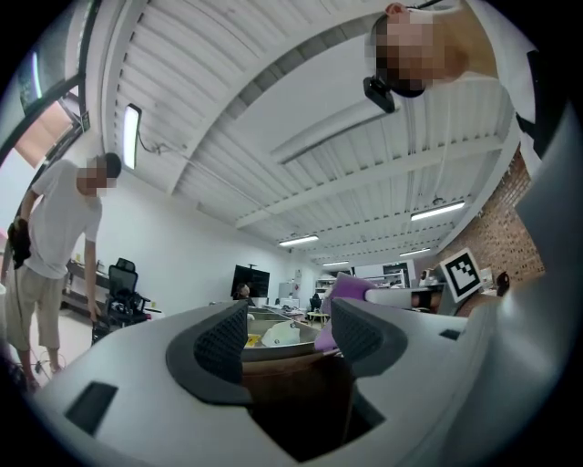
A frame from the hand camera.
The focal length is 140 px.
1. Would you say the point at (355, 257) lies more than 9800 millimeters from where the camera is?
No.
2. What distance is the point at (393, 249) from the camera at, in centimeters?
439.9 centimeters.
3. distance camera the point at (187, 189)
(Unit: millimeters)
2460 millimeters.
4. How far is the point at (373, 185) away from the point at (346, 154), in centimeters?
84.5 centimeters.
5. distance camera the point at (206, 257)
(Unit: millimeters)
2965 millimeters.
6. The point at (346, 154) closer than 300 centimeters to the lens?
Yes.
